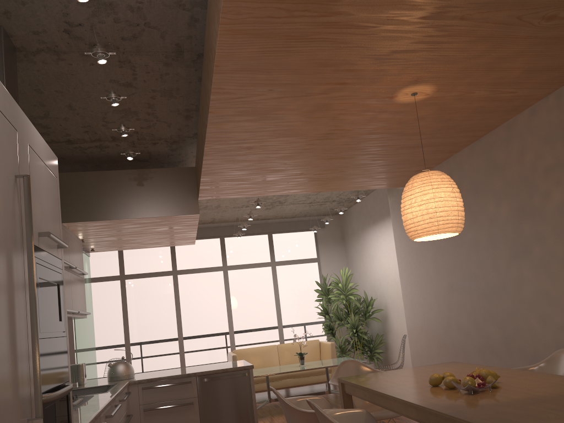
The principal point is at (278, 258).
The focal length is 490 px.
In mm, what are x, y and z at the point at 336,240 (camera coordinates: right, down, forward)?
(1274, -400, 10611)

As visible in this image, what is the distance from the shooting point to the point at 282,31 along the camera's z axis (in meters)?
2.50

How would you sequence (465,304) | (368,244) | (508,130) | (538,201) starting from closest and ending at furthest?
(538,201) → (508,130) → (465,304) → (368,244)

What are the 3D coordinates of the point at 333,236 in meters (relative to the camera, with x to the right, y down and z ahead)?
(1.20, -0.50, 10.61)

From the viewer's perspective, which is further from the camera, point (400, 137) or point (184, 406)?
point (184, 406)

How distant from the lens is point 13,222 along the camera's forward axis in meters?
1.72

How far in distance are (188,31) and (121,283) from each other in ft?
22.9

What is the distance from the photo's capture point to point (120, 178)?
553 centimetres

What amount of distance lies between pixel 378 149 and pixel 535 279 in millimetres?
1775

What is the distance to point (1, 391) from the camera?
1477mm

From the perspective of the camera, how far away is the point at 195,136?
533 cm

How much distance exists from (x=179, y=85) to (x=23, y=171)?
8.38ft

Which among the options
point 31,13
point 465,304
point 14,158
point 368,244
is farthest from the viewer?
point 368,244

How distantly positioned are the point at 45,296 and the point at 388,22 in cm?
214

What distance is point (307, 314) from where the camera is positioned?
33.6ft

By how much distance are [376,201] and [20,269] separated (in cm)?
760

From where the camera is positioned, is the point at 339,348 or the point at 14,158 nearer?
the point at 14,158

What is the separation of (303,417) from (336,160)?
255 centimetres

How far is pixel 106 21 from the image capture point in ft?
10.5

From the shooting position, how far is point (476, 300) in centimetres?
486

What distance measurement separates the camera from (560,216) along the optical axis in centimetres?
372

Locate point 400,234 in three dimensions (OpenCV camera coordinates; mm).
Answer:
(1599, -313, 6389)

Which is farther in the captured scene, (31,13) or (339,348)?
(339,348)
